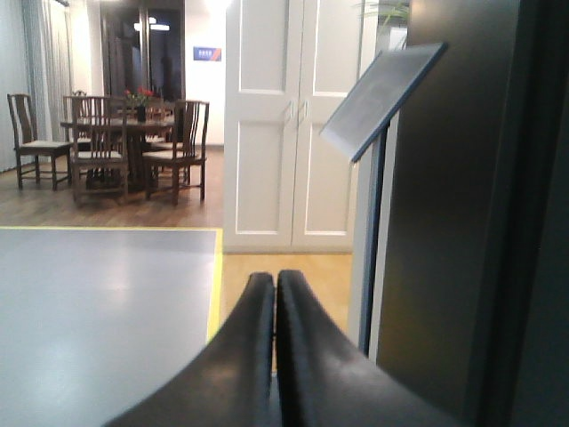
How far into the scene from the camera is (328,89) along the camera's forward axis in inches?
100.00

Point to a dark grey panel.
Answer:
[453, 222]

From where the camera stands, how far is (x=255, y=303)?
9.6 centimetres

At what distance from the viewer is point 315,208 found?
8.892ft

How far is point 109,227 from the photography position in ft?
10.549

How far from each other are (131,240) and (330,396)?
306.0 centimetres

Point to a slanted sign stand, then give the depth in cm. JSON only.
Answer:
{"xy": [378, 97], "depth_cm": 76.3}

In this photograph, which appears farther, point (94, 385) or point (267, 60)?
point (267, 60)

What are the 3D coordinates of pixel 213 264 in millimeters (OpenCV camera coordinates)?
(-342, 406, 2557)

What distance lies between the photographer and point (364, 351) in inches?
37.03

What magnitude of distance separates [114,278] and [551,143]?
241.9cm

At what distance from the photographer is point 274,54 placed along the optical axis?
2467 millimetres

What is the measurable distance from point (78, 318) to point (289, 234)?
4.146 ft

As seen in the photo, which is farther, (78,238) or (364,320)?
(78,238)

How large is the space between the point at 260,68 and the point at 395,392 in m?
2.528

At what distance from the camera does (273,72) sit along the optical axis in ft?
8.168

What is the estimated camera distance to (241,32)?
242.9cm

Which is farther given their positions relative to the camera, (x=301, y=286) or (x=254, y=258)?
(x=254, y=258)

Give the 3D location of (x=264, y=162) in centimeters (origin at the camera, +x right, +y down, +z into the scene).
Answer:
(-4.7, -19.8, 261.6)
